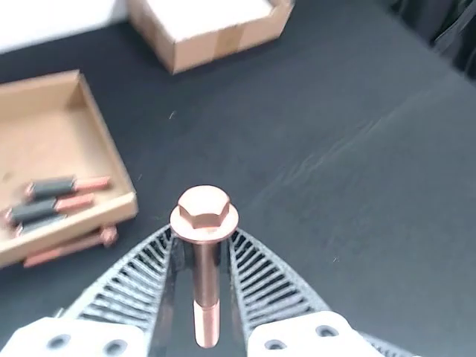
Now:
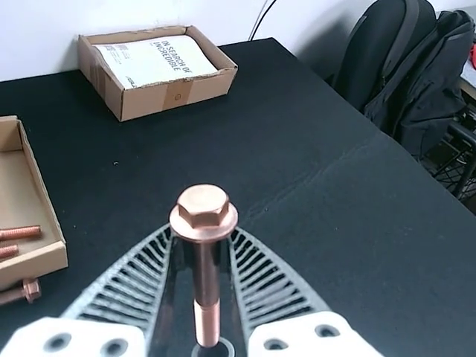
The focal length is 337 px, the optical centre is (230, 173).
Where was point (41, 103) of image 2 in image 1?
[98, 58]
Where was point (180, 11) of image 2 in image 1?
out of view
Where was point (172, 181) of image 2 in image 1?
[225, 132]
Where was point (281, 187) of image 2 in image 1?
[336, 135]
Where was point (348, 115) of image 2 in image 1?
[416, 51]
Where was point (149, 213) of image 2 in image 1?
[204, 165]
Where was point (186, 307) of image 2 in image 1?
hidden
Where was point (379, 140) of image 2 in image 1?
[450, 79]
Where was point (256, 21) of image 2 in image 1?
out of view
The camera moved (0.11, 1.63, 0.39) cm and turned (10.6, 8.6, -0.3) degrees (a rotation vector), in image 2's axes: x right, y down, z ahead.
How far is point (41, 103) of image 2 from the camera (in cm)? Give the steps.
Match in image 1: (98, 58)
Lens distortion: small
With the camera's turn undone = (98, 58) rotated by (-10.6, -8.6, 0.3) degrees = (44, 118)
Shift in y = 118 − 103 = 15 px
Pixels from centre = 118 − 173 = -55 px
Depth = (focal length × move down − pixels from centre × move ahead) / shift = (337 × 1.63 − (-55) × 0.39) / 15 = (549.31 − (-21.45)) / 15 = 570.76 / 15 = 38.1 cm
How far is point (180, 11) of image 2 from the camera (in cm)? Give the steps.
Match in image 1: out of view, so can't triangulate
Estimated depth ≈ 46.7 cm
